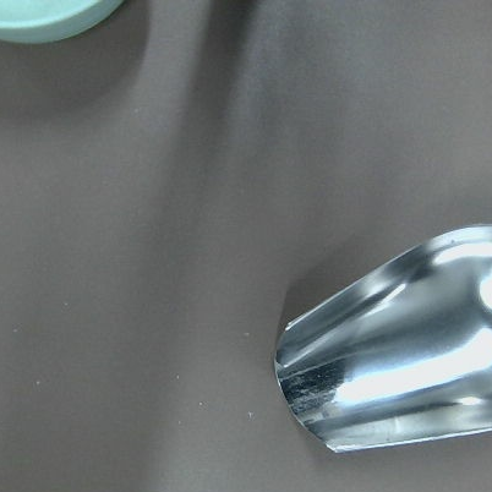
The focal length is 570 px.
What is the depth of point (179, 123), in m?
0.31
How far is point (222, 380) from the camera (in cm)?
30.5
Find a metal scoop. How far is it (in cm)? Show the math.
Pixel: (465, 337)
Edge pixels: (425, 243), (457, 435)
Apparent size = sqrt((457 - 425)^2 + (435 - 243)^2) = 195 px
Actual size ≈ 9.7 cm
Distance from the camera = focal length * actual size / apparent size = 570 * 9.7 / 195 = 28.4 cm
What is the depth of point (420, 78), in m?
0.31
